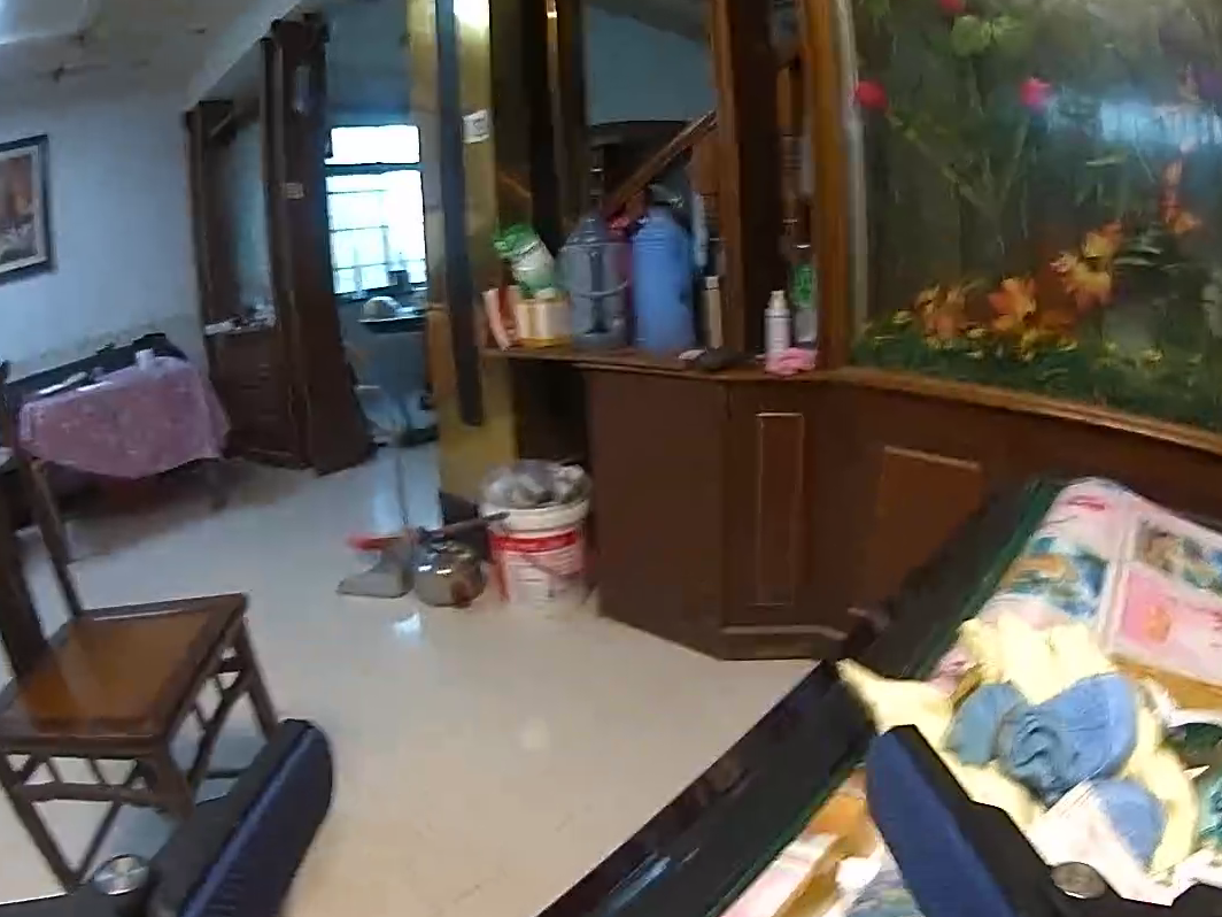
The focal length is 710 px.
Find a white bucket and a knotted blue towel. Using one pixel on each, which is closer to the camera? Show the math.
White bucket: pixel (541, 559), depth ≈ 196.9 cm
Knotted blue towel: pixel (1135, 813), depth ≈ 20.2 cm
Compare the depths: 20.2 < 196.9
Answer: knotted blue towel
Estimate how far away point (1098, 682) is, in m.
0.264
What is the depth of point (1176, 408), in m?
1.039
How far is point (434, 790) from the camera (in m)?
1.376
